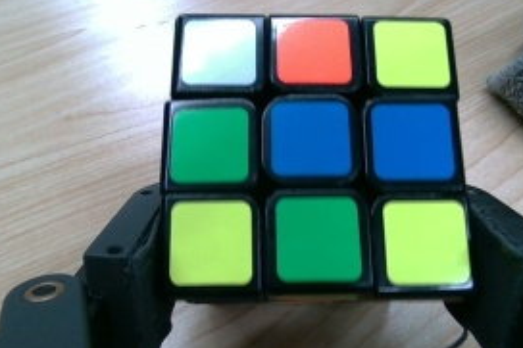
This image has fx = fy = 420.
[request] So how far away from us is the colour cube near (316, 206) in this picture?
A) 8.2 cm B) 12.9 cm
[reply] A)
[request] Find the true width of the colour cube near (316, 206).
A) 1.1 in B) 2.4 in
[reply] B)
